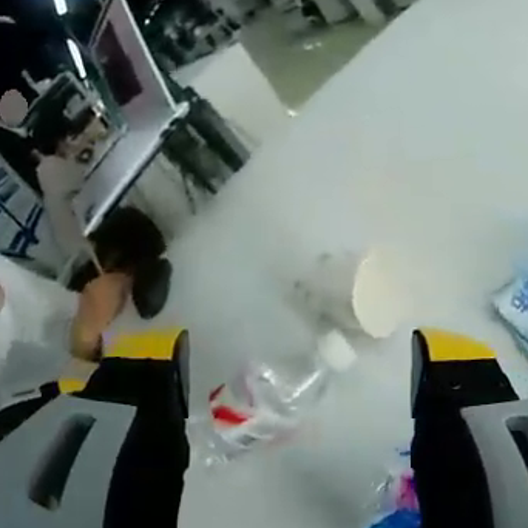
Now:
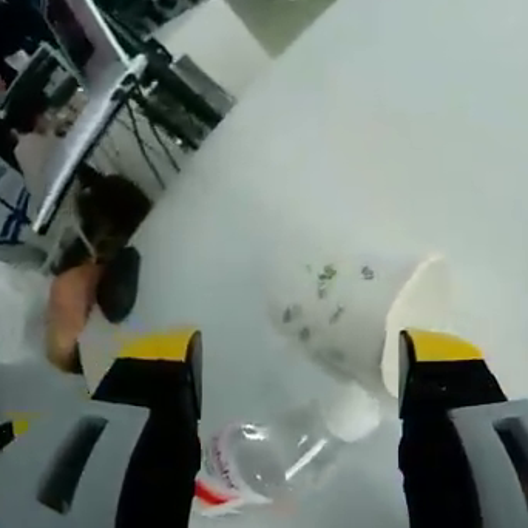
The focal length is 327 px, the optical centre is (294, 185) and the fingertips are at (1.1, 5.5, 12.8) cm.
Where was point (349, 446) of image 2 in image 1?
[339, 375]
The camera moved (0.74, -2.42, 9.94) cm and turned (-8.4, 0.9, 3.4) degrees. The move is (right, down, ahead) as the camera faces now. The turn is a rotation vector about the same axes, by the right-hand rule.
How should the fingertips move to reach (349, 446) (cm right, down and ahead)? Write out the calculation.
Match in image 1: (339, 375)
Lens distortion: too large to triangulate
Depth ≈ 13.9 cm
Right of the camera ≈ 3.1 cm
Down from the camera ≈ 14.8 cm
Offset = (right, down, depth) - fingertips = (3.1, 14.8, 13.9) - (1.1, 5.5, 12.8) = (2.0, 9.3, 1.1) cm
Is that point where the fingertips would close? no
